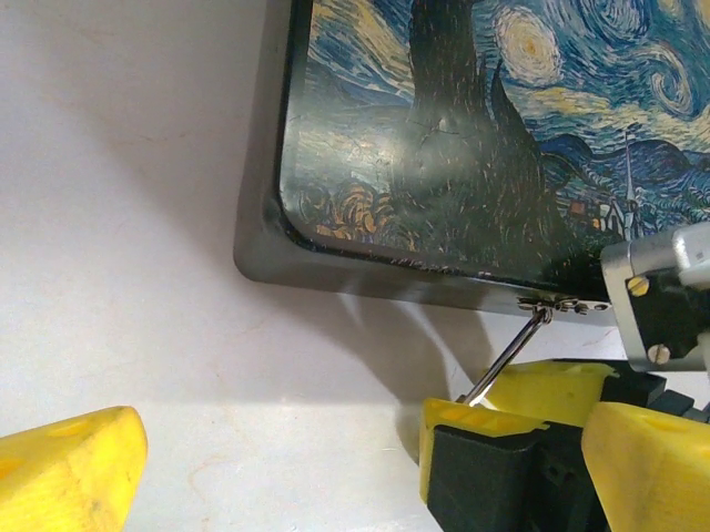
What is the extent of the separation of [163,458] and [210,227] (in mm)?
94

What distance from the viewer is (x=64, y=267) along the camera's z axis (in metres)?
0.165

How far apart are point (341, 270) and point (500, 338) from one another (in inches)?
5.39

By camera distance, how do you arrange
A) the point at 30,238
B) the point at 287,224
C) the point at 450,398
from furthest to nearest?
the point at 450,398 → the point at 30,238 → the point at 287,224

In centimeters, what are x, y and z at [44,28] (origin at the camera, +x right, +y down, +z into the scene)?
(-12.6, -9.5, 17.5)

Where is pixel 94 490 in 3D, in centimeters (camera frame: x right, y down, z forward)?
(-4.8, 4.1, 7.9)

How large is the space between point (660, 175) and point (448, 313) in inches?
4.41

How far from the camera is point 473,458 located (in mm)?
142

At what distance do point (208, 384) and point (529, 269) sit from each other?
13.2 cm

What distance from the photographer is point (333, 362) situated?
20.1 centimetres

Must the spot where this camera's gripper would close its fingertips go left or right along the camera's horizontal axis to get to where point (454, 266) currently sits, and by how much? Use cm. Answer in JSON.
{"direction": "right", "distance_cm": 2.8}

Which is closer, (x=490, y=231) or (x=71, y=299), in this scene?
(x=490, y=231)

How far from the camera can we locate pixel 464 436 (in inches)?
5.81

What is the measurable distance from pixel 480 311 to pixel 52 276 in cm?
19.9

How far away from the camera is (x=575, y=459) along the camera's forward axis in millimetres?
127

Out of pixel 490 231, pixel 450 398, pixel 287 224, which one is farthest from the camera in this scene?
pixel 450 398

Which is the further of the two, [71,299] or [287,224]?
[71,299]

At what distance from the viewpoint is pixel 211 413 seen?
0.177 m

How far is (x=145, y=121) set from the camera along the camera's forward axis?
7.26 inches

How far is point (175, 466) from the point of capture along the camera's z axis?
169 millimetres

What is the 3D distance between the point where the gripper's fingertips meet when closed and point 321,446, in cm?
11.1

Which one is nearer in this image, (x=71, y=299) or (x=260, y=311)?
(x=71, y=299)

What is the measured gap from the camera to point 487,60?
0.493 feet

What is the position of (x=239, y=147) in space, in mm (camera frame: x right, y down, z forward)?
(-53, -53, 199)

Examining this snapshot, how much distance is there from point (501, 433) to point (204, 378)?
116 mm

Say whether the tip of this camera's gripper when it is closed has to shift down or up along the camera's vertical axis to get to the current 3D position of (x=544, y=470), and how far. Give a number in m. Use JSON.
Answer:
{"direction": "down", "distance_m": 0.028}

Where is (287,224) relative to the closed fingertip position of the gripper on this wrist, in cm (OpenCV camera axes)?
(-1.9, -4.5, 1.7)
